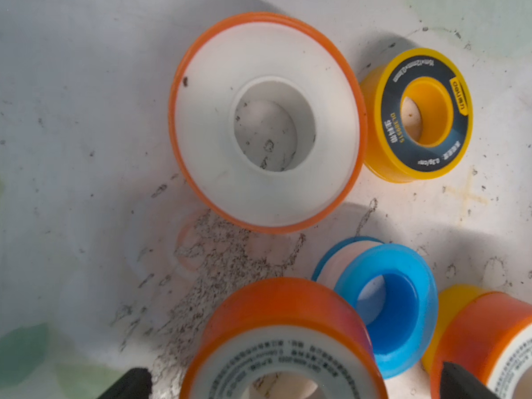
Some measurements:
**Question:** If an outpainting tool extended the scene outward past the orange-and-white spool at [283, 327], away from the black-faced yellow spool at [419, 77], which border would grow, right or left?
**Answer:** left

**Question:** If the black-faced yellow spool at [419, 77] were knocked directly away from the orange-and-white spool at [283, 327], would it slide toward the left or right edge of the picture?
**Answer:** right

